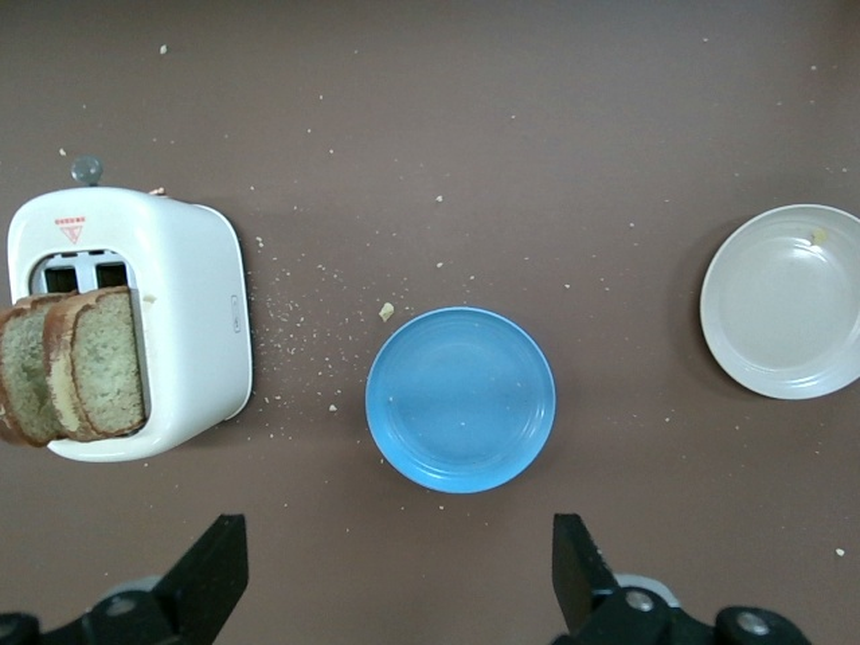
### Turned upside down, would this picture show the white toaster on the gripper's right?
Yes

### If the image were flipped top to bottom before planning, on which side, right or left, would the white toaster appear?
Left

